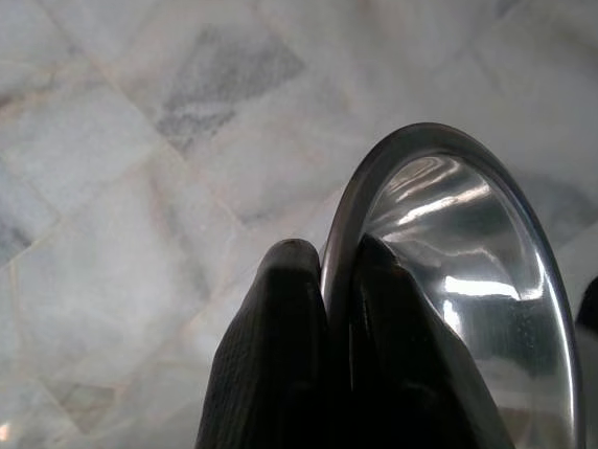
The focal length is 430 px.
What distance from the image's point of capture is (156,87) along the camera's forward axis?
2.390ft

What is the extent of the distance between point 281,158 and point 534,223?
0.574 metres

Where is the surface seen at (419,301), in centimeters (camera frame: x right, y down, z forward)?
(2.0, 1.3, 7.0)

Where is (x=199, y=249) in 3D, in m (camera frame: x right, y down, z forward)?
(-0.173, 0.044, 0.727)

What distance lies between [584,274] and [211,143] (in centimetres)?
62.7

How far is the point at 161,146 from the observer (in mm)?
731

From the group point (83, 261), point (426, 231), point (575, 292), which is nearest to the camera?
point (426, 231)

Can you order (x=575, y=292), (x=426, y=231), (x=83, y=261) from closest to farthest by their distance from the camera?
(x=426, y=231)
(x=575, y=292)
(x=83, y=261)

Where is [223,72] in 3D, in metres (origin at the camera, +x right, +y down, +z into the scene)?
(-0.129, -0.257, 0.713)

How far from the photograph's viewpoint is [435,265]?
0.518 ft

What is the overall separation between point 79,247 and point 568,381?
77.7 centimetres

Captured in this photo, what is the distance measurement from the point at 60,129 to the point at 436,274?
2.598 ft

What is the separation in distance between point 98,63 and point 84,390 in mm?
593

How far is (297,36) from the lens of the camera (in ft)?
2.283

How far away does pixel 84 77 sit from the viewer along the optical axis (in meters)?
0.747

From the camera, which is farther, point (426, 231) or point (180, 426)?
point (180, 426)

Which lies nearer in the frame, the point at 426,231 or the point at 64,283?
the point at 426,231

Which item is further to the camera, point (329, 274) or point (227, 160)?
point (227, 160)

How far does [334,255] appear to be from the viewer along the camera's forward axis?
0.081 metres

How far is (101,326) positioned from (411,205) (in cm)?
74.8

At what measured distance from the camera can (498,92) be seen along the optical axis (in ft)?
2.169

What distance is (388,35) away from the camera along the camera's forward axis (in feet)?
2.225

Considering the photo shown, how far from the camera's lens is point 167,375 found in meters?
0.738
